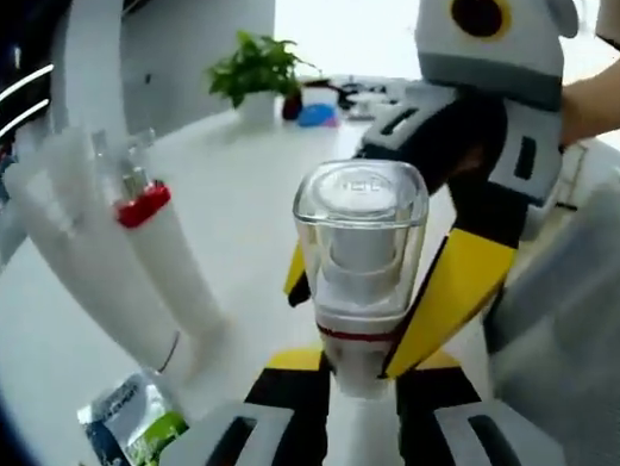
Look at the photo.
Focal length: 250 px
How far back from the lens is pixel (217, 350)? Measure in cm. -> about 18.3 cm
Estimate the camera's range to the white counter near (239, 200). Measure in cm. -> about 38.6 cm
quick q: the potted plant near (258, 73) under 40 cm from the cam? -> no
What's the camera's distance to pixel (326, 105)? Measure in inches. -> about 29.6 in
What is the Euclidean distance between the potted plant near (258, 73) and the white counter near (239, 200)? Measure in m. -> about 0.563 m
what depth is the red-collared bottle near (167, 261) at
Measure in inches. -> about 5.6 in
